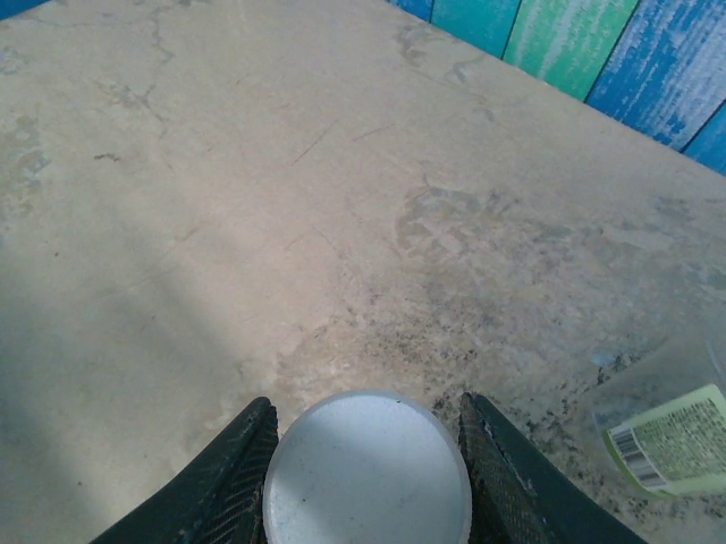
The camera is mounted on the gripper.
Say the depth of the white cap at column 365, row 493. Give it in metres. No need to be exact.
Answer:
Around 0.08 m
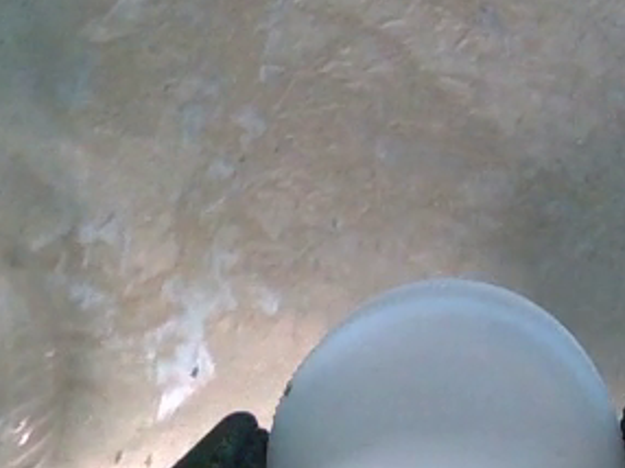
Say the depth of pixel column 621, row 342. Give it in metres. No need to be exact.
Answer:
Around 0.14 m
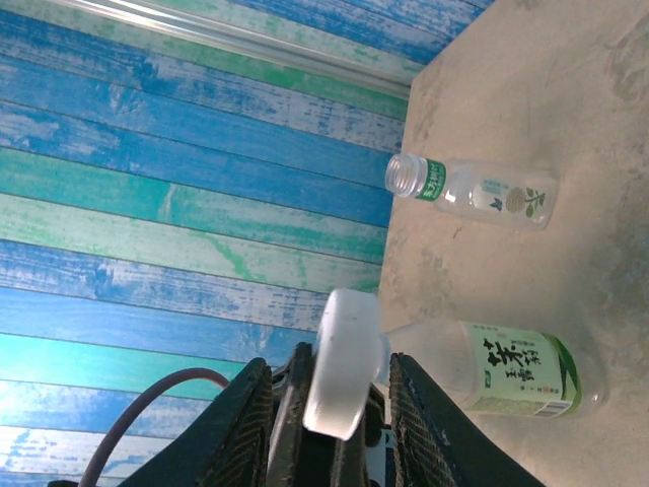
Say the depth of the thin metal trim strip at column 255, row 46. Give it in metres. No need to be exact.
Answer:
Around 0.80 m
